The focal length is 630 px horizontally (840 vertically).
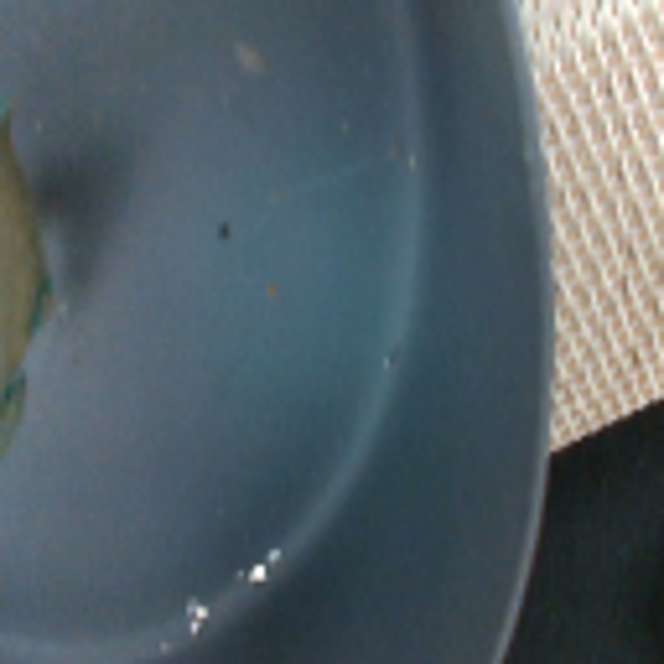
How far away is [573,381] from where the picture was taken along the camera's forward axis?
0.087 metres

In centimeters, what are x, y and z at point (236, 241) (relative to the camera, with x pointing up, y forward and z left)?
(0.9, 7.5, 1.1)

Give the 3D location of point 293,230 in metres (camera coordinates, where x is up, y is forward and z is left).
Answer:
(0.010, 0.075, 0.004)

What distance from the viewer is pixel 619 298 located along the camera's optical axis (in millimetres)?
84

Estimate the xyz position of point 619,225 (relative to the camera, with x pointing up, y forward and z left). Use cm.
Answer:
(1.1, 8.0, -3.6)

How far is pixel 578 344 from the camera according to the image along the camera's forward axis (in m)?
0.086

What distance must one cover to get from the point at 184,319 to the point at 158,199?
11mm

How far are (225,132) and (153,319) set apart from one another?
0.065 ft

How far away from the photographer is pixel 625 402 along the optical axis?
0.291 ft

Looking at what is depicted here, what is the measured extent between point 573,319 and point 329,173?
3.7 cm

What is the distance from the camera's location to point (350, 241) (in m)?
0.075

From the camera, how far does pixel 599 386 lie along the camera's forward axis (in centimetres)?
8.8

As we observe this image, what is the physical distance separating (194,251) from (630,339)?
0.058 m

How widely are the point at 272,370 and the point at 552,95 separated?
42 millimetres

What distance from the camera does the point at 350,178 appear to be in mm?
73

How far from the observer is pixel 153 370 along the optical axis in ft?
0.263

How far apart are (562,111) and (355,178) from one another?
2.6 cm

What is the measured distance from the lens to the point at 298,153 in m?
0.072
